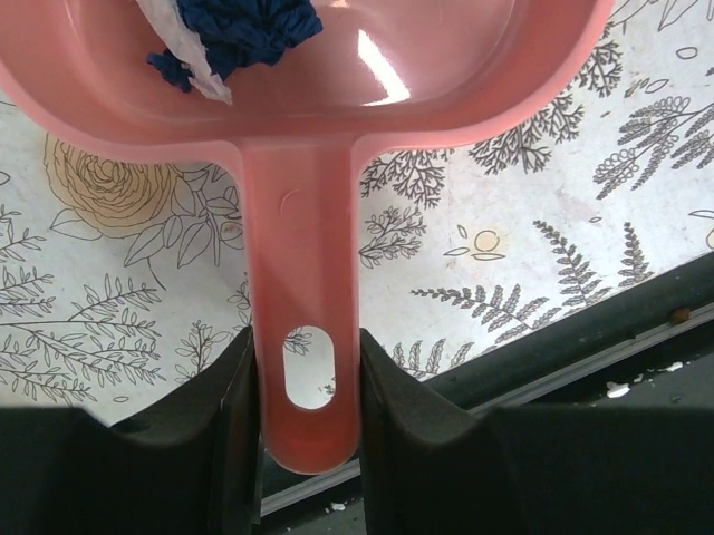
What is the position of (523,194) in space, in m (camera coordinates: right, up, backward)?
(0.050, 0.022, -0.149)

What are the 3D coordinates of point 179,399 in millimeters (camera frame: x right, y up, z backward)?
(-33, -24, -85)

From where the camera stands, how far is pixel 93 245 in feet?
0.475

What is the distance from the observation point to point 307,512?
0.192 metres

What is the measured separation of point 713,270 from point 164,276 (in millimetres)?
179

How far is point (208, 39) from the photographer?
0.117 metres

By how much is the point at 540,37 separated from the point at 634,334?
10.9 cm

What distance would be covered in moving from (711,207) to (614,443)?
153 mm

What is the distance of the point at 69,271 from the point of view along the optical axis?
14.7 centimetres

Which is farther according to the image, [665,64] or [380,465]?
[665,64]

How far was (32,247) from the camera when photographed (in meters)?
0.144

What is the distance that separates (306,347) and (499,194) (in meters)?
0.079

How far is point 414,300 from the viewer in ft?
0.524

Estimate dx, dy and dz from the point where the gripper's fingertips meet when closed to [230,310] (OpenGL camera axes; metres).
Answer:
(-0.027, 0.006, -0.008)

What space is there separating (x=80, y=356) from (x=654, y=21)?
20.1 cm

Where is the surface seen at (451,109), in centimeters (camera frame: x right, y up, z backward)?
(2.4, 4.1, -12.7)

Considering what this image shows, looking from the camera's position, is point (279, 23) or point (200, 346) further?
point (200, 346)

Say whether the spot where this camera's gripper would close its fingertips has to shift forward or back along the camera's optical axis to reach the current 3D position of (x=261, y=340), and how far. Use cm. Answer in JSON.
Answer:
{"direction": "back", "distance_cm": 2.9}

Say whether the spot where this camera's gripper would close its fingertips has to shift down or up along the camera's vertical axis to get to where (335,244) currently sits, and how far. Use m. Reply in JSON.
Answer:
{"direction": "up", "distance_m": 0.026}

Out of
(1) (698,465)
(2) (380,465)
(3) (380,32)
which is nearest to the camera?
(1) (698,465)

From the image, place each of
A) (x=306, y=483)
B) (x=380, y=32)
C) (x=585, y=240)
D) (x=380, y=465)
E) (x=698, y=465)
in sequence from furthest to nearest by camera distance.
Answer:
(x=306, y=483), (x=585, y=240), (x=380, y=32), (x=380, y=465), (x=698, y=465)

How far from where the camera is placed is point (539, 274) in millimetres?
159

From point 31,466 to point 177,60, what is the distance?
0.380 feet

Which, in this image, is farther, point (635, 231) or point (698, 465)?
point (635, 231)

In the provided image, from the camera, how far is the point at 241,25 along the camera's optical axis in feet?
0.373

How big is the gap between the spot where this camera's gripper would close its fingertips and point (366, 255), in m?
0.030

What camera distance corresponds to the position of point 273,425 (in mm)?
124
